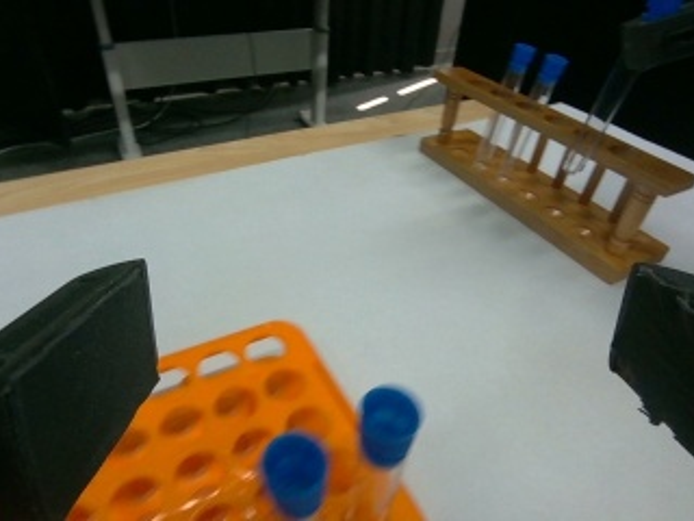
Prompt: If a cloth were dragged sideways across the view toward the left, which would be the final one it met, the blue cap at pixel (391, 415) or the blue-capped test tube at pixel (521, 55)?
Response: the blue cap

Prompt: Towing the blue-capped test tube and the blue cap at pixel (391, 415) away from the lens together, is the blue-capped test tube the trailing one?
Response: no

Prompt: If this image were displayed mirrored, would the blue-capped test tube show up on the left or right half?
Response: left

